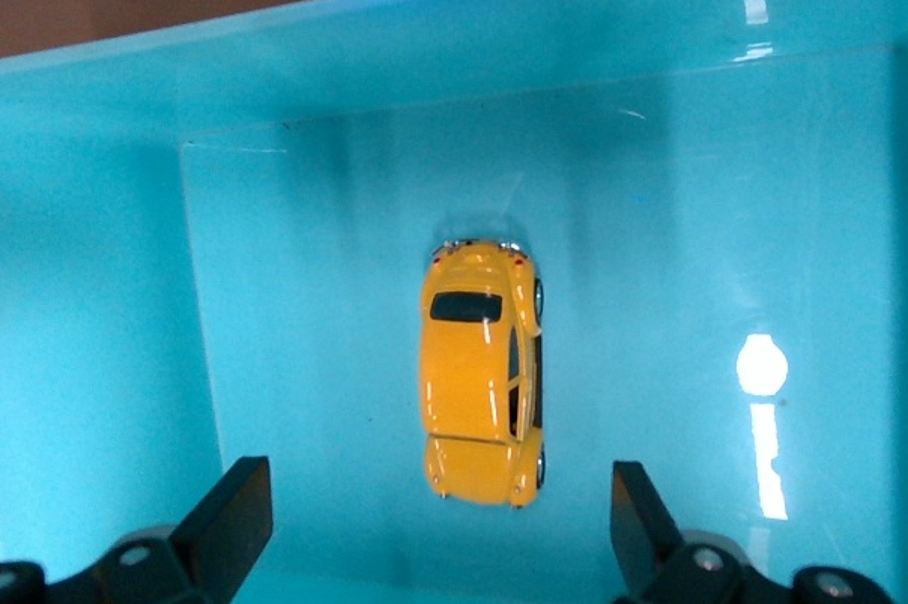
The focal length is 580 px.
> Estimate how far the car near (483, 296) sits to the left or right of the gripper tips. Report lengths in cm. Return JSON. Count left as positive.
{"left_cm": -1.1}
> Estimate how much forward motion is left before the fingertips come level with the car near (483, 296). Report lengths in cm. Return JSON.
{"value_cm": 5.1}
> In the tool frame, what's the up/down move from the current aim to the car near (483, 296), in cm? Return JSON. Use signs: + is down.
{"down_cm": -4.2}
